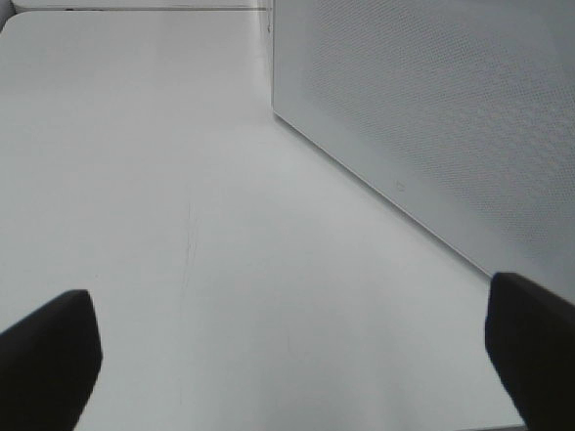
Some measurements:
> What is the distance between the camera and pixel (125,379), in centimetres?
35.9
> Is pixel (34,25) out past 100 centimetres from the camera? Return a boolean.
False
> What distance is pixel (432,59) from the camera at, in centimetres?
33.1
